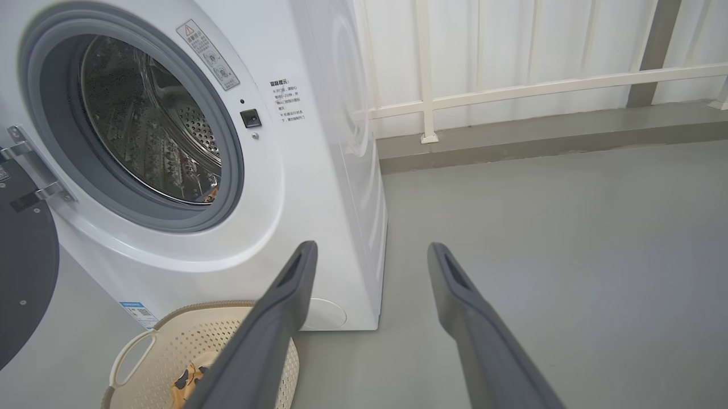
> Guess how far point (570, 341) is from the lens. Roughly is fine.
Approx. 45 centimeters.
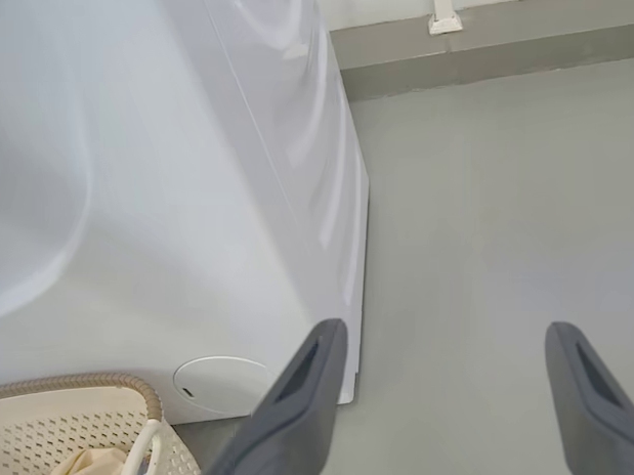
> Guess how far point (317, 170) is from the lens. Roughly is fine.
Approx. 48 centimeters.
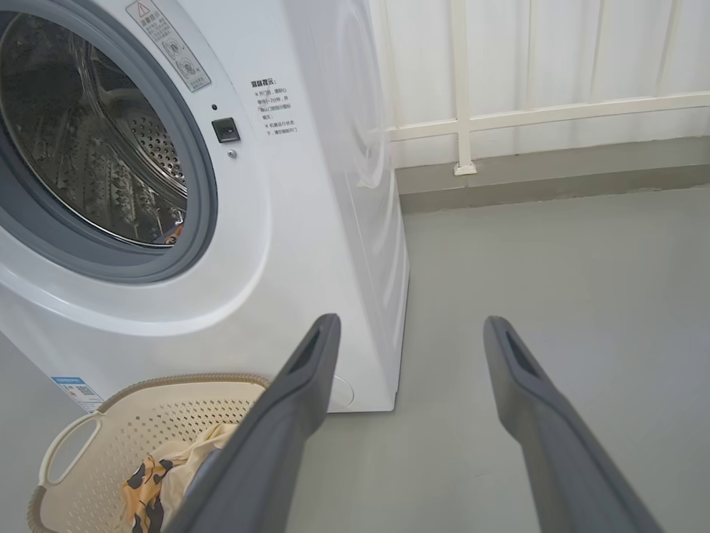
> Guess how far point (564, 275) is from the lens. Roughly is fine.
Approx. 69 centimeters.
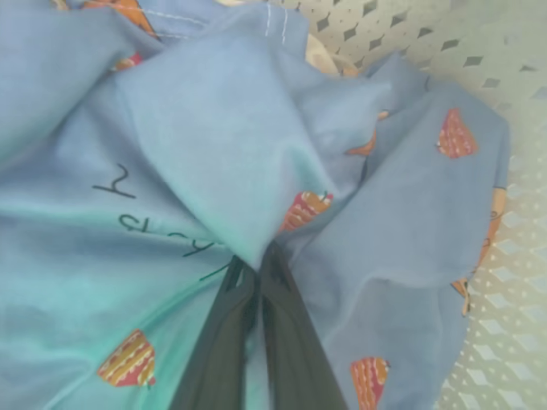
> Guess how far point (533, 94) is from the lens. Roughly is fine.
Approx. 10 centimeters.
